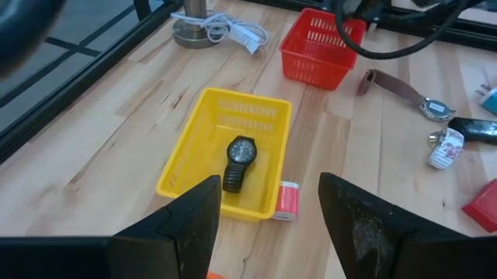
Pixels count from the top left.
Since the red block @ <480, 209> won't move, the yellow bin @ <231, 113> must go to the right in the image to meet it.
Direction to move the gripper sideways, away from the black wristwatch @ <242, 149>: right.
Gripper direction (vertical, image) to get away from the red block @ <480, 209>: up.
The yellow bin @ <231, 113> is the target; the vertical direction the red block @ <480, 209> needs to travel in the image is up.
